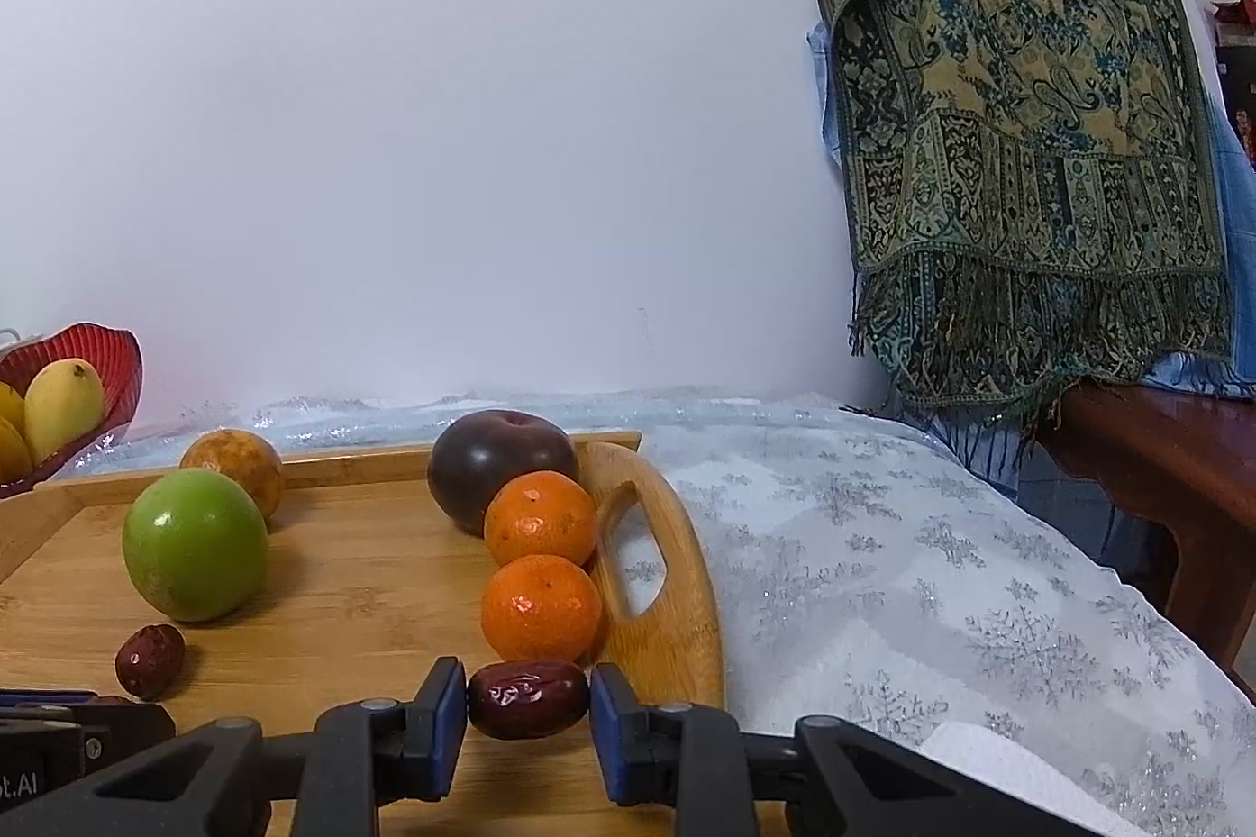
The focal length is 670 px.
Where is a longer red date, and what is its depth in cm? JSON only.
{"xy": [527, 697], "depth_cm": 13.4}
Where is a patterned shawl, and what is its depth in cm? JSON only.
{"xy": [1023, 162], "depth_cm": 46.4}
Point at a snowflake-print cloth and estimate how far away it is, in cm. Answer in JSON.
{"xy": [941, 568], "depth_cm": 25.2}
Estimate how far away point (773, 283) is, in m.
0.637
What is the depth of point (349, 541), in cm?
29.4
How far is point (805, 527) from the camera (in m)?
0.303
